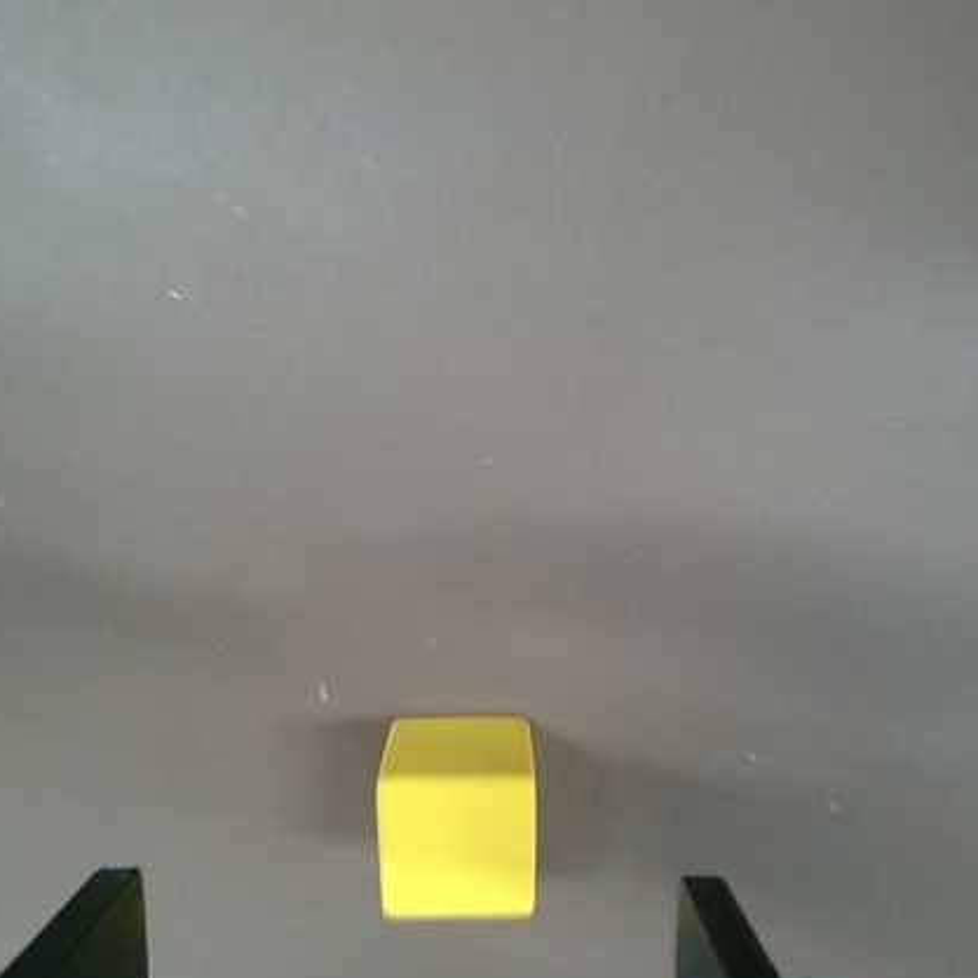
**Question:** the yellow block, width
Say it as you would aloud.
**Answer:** Five centimetres

